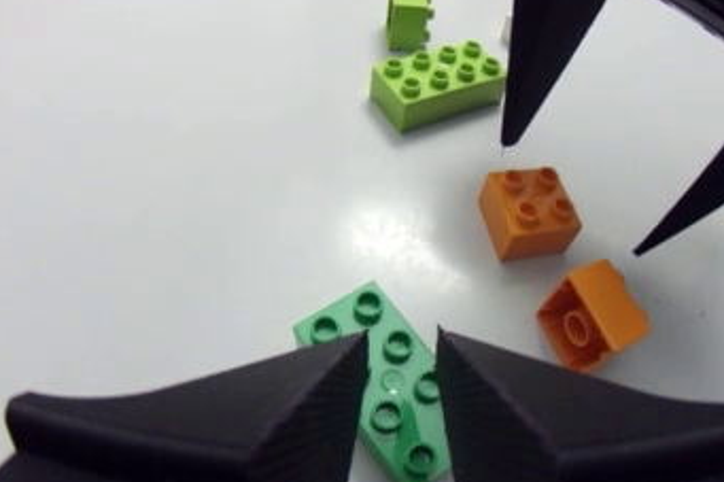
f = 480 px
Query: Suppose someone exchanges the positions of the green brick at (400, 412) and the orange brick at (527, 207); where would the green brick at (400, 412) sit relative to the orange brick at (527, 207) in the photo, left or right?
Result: right
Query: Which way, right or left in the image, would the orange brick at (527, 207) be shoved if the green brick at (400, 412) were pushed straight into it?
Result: right
